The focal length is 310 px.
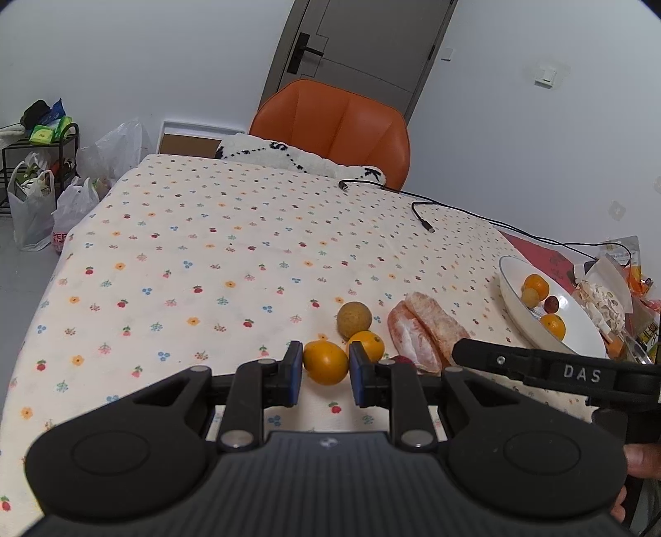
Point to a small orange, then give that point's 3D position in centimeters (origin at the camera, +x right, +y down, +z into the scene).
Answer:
(325, 364), at (-0.1, 4.3, 14.7)

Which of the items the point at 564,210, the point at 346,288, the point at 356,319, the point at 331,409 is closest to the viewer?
the point at 331,409

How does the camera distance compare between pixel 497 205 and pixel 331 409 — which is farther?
pixel 497 205

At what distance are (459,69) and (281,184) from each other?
151.2cm

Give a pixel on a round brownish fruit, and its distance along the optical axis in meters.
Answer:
(354, 320), 0.210 meters

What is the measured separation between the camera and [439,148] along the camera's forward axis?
145.4 cm

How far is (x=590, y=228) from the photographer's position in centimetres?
74.3

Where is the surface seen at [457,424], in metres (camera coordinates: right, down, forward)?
(0.036, 0.042, 0.074)

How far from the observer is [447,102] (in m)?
1.377

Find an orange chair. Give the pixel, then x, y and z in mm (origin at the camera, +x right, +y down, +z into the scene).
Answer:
(335, 124), at (21, -466, 868)

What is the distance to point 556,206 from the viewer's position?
87.1cm

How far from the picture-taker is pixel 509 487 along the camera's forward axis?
0.039m

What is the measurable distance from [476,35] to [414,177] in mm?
945

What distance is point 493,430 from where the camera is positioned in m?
0.057

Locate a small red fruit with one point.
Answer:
[401, 359]

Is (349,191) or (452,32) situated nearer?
(349,191)

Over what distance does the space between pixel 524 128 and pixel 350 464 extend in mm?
1383

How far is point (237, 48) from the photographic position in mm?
1177

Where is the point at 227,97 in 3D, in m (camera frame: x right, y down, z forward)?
(-0.518, -0.920, 1.331)

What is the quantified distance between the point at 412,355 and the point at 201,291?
0.519ft

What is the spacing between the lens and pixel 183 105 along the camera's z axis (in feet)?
4.184
